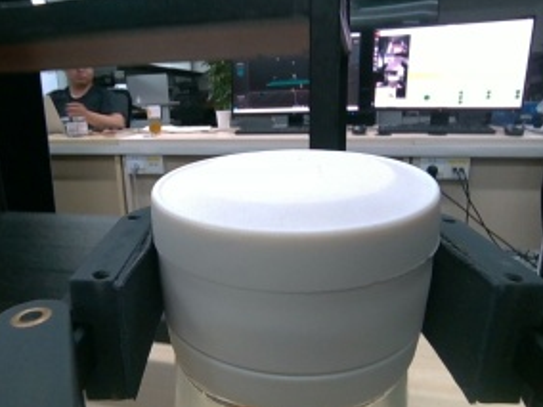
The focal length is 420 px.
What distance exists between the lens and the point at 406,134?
1.510 metres

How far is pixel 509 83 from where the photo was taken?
5.666 feet

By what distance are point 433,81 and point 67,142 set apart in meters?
1.492

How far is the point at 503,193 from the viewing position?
1446 mm

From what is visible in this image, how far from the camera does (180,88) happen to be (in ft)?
17.967

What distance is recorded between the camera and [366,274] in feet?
0.205

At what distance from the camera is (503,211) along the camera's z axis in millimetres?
1461

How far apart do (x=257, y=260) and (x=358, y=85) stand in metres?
1.938

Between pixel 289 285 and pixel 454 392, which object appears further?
pixel 454 392

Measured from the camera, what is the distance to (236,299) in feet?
0.206

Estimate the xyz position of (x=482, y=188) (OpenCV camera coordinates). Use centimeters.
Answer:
(71.4, -5.2, 145.3)

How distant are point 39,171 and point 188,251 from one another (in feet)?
5.103

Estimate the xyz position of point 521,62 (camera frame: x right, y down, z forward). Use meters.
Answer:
(0.985, -0.561, 1.705)

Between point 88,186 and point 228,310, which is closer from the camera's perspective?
point 228,310

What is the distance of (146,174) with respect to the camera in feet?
4.888

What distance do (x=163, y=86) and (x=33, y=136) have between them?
359.6 cm

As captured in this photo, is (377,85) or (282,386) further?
(377,85)

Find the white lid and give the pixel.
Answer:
(293,207)
